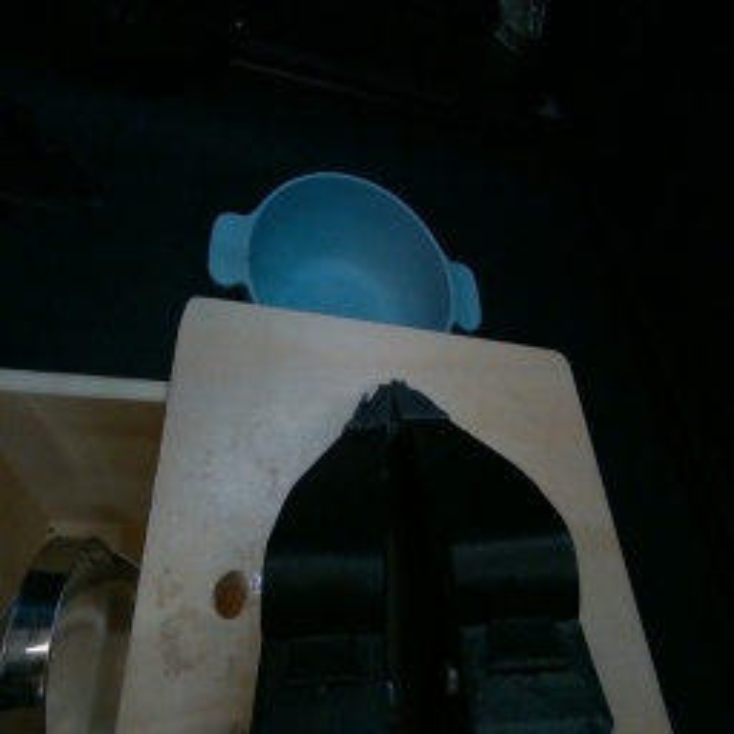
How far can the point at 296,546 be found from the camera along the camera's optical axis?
0.07m

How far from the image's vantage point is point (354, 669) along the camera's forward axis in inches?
2.67

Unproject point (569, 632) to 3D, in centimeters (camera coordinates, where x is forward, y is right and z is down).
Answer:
(7.0, 3.2, 3.1)

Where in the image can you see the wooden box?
(245,474)

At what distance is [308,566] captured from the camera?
0.07 metres

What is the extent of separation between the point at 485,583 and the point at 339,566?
23 millimetres

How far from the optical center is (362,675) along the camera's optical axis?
0.220 feet

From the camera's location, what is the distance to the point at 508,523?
0.08 m

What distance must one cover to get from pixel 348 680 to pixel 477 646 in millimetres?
20

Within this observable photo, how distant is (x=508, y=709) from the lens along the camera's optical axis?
6.3 centimetres

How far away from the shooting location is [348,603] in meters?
0.07

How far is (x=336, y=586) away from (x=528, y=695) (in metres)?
0.03

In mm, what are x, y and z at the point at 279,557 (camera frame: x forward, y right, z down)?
(72, -14, 23)

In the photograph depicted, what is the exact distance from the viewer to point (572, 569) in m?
0.07

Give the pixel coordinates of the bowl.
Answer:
[342,250]

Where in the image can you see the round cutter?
(35, 646)
